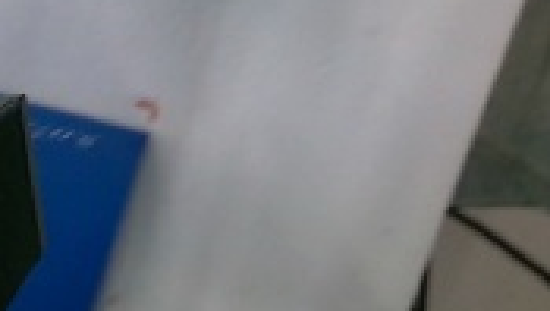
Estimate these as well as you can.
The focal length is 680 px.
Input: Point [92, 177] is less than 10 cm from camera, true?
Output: no
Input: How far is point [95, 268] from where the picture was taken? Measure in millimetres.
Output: approx. 190 mm
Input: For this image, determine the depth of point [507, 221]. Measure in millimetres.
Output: approx. 1107 mm
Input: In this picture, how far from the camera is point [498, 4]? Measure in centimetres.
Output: approx. 29.5 cm
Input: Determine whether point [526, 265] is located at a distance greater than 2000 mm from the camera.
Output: no
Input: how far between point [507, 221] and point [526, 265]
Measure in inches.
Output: approx. 3.9 in
